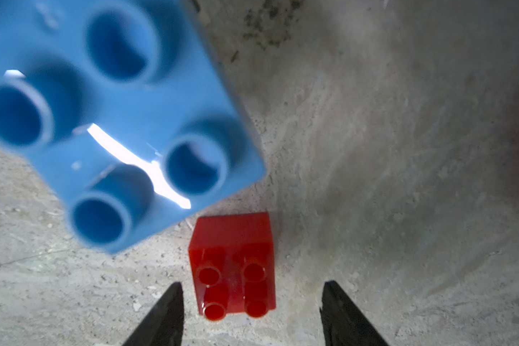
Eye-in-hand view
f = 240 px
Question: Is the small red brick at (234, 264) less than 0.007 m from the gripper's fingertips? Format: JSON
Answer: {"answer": false}

